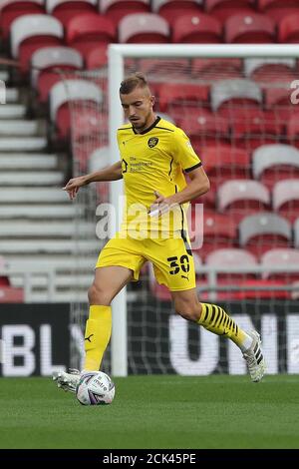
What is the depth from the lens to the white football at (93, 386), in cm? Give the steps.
Edges: (75, 389), (115, 389)
Physical size across the view ≈ 23.1 cm
Size in pixels = 115 − 75 = 40 px
Focal length ≈ 1370 px
Depth = focal length × physical size ÷ size in pixels = 1370 × 23.1 ÷ 40 = 791.2 cm
